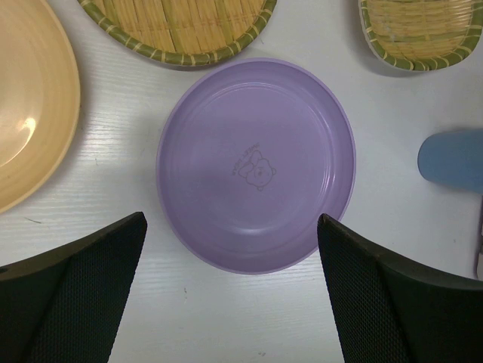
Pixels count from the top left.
How far is the plate near (255, 164) from the end effector fingertips?
[A] 15.9 inches
[B] 3.6 inches
[C] 9.7 inches
[D] 5.9 inches
[D] 5.9 inches
